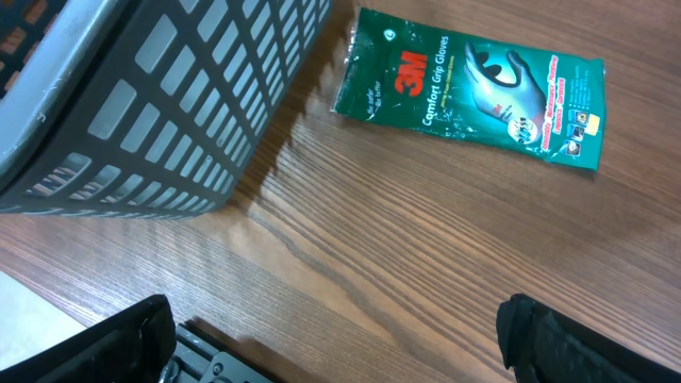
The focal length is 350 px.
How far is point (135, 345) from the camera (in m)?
0.079
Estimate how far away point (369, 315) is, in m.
0.355
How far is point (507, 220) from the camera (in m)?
0.371
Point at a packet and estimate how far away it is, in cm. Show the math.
Position in the image: (448, 84)
Opposite edges: (347, 61), (605, 117)
Size in the image = √((605 - 347)² + (117 - 61)²) = 264 px
Real size ≈ 29.2 cm
Distance = focal length × real size / size in the image = 350 × 29.2 / 264 = 38.7 cm
